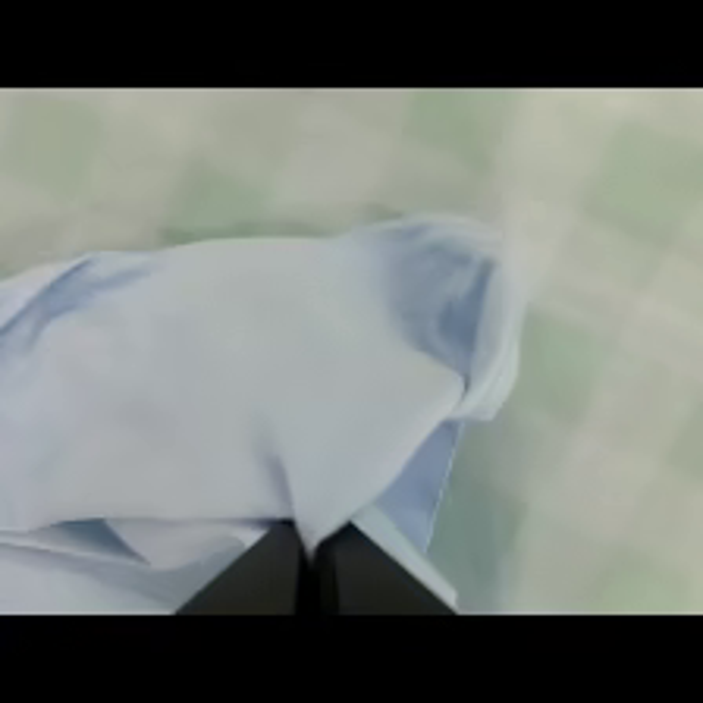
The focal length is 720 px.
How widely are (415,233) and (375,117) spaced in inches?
2.05

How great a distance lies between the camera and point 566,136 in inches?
11.45

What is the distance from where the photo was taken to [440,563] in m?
0.330

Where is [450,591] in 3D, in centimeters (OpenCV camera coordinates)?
(6.7, 9.3, 33.2)

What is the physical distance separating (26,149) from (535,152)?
0.715 feet

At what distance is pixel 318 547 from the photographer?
0.178 metres

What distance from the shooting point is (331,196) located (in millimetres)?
307

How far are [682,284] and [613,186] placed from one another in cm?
4.9

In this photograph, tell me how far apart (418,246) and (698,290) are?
0.115m

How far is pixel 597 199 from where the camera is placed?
0.294 m

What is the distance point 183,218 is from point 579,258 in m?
0.169

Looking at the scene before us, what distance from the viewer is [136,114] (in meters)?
0.313

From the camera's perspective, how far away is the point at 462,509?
0.325 meters

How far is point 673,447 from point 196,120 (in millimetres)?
248

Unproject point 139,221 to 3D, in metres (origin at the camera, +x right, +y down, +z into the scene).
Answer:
(-0.073, -0.075, 0.319)

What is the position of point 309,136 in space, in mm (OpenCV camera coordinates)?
(2, -108, 305)

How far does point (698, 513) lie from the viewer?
31.3 centimetres

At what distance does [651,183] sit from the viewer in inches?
11.42
